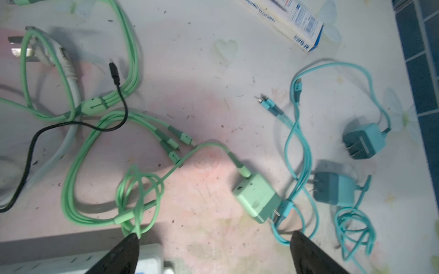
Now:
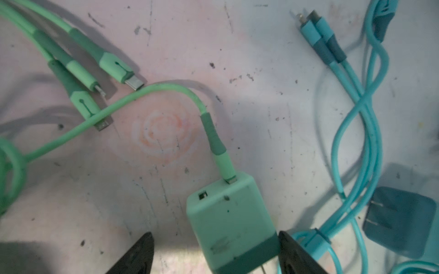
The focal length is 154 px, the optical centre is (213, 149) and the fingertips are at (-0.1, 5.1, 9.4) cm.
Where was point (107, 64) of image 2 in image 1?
[183, 138]
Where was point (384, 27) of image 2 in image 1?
[298, 96]
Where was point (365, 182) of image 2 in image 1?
[306, 171]
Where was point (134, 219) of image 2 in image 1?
[195, 206]
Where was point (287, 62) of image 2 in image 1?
[257, 118]
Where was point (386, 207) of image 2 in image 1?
[319, 181]
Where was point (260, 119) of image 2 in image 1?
[249, 147]
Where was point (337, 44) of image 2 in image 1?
[278, 107]
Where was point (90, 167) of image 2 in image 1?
[173, 183]
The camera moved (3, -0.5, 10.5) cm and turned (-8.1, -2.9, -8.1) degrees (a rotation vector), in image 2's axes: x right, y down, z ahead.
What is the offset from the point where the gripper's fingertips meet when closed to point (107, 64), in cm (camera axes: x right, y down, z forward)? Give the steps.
Match in image 1: (183, 138)
Lens distortion: small
With the camera's turn undone = (183, 138) rotated by (8.1, 2.9, 8.1) degrees = (194, 112)
Shift in x = 194 - 107 = 87 px
Pixels from centre = 194 - 213 = -19 px
Depth = (focal length × move right - pixels from centre × move ahead) / shift = (154 × 3 - (-19) × 10.5) / 87 = (462 - (-199.5)) / 87 = 661.5 / 87 = 7.6 cm
Right of the camera ≈ -5.2 cm
Down from the camera ≈ -4.0 cm
Offset = (right, down, depth) - fingertips = (-5.2, -4.0, 7.6) - (-0.1, 5.1, 9.4) = (-5.1, -9.1, -1.8) cm
Would closing now pinch that exact spot? no
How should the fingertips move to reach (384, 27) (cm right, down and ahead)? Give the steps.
Match in image 1: (298, 96)
Lens distortion: small
With the camera's turn undone = (298, 96) rotated by (8.1, 2.9, 8.1) degrees = (323, 83)
Shift in x = 323 - 384 = -61 px
Pixels from centre = 323 - 213 = 110 px
Depth = (focal length × move right - pixels from centre × move ahead) / shift = (154 × 3 - 110 × 10.5) / (-61) = (462 - 1155) / (-61) = -693 / (-61) = 11.4 cm
Right of the camera ≈ 12.6 cm
Down from the camera ≈ -8.4 cm
Offset = (right, down, depth) - fingertips = (12.6, -8.4, 11.4) - (-0.1, 5.1, 9.4) = (12.7, -13.5, 2.0) cm
Would closing now pinch that exact spot? no
